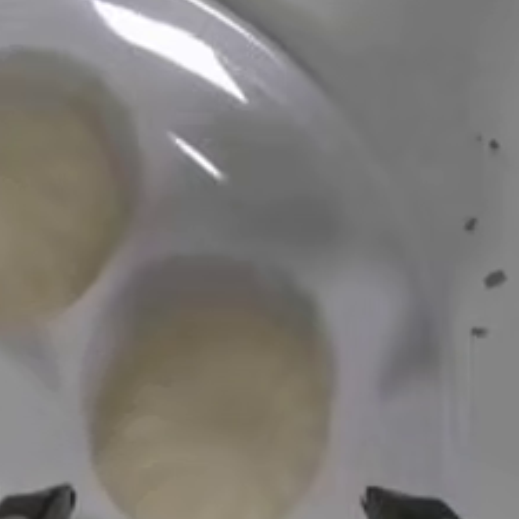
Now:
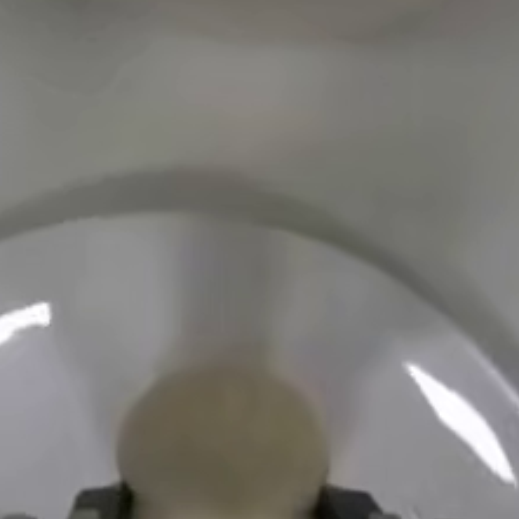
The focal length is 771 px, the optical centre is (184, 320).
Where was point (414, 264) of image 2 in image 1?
[287, 33]
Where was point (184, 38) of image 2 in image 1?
out of view
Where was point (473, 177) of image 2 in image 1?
out of view
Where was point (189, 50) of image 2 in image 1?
out of view
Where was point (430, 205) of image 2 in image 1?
out of view
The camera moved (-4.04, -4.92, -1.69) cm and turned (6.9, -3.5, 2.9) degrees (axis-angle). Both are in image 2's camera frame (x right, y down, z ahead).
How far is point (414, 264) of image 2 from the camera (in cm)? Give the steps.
Match in image 1: (287, 33)
Lens distortion: small
Without the rotation = (287, 33) rotated by (-6.9, 3.5, -2.9) degrees = (319, 127)
Disparity in y = 127 - 264 = -137 px
Pixels from centre = 127 - 320 = -193 px
Depth = (focal length · move down - pixels from centre · move ahead) / disparity = (771 · (-4.92) - (-193) · (-1.69)) / (-137) = (-3793.32 - 326.17) / (-137) = -4119.49 / (-137) = 30.1 cm
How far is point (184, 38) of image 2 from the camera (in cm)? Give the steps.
Match in image 1: out of view, so can't triangulate
Depth by eye ≈ 30.5 cm
